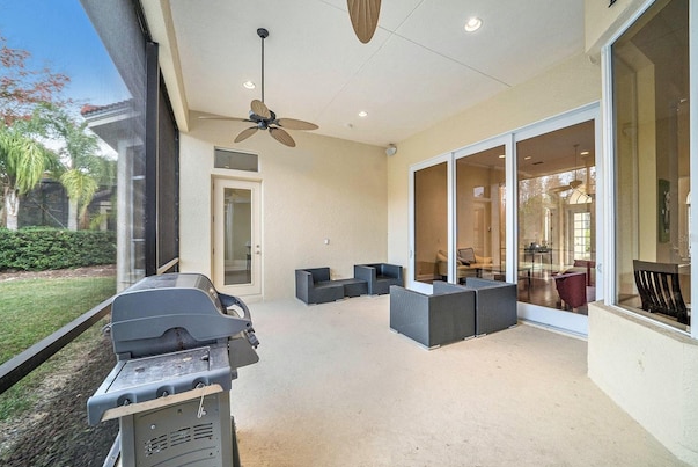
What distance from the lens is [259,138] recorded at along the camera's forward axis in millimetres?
5240

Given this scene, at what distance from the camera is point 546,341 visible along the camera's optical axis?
3163 millimetres

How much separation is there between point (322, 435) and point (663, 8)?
3.65 m

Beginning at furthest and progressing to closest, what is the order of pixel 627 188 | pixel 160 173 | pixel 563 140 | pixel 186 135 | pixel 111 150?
pixel 186 135 > pixel 563 140 > pixel 160 173 > pixel 627 188 > pixel 111 150

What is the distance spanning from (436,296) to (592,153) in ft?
8.62

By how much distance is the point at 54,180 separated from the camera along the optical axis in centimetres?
114

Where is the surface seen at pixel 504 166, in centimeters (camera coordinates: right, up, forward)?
(241, 104, 428)

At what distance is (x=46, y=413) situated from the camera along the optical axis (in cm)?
106

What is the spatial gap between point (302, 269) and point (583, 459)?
185 inches

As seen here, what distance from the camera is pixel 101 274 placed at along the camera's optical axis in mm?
1644

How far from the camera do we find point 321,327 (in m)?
3.75

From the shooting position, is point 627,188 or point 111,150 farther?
point 627,188

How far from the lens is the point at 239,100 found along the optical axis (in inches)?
174

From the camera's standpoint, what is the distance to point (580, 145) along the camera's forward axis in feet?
11.6

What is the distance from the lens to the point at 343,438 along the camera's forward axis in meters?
1.69

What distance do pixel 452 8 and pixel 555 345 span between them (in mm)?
3665

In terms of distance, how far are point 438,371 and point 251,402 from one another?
1.62 metres

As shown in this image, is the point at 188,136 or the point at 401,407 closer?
the point at 401,407

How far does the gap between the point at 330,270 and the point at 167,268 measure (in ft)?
10.3

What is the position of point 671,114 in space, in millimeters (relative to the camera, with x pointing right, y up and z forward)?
(2408, 887, 2054)

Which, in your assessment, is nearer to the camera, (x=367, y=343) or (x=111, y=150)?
(x=111, y=150)

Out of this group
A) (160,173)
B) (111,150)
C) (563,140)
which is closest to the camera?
(111,150)

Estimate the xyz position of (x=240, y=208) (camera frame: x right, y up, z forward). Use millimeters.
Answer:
(-2080, 483, 5252)
